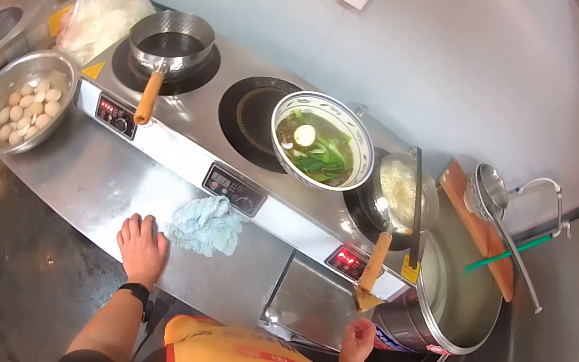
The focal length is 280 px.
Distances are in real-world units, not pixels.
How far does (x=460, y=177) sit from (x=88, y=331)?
119.8 centimetres

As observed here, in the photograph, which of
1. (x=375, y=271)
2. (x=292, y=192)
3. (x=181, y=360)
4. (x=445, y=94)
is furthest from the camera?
(x=445, y=94)

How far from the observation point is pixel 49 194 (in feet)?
1.64

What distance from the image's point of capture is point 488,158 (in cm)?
99.8

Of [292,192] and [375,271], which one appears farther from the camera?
[292,192]

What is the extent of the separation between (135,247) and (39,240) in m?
1.12

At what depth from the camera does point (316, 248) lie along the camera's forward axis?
687 mm

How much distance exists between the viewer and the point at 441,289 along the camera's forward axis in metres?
1.23

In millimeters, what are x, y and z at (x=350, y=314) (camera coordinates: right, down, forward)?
(170, 354, 688)

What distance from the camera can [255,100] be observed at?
0.68 m

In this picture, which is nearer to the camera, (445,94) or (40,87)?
(40,87)

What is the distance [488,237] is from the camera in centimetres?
97.2

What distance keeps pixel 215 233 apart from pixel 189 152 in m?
0.19

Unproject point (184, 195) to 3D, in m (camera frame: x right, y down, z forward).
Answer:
(-0.247, 0.032, 0.633)

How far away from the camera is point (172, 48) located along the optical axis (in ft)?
2.04

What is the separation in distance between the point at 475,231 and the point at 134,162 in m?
1.20

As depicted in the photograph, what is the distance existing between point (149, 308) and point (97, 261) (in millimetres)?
944

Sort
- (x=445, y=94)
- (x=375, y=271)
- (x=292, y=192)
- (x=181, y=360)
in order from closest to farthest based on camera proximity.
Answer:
(x=181, y=360) → (x=375, y=271) → (x=292, y=192) → (x=445, y=94)

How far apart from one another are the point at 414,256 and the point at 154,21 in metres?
0.80

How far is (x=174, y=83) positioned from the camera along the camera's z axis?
0.66 metres

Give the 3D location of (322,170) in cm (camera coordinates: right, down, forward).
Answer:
(6.7, -2.2, 57.4)

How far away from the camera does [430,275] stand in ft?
3.89
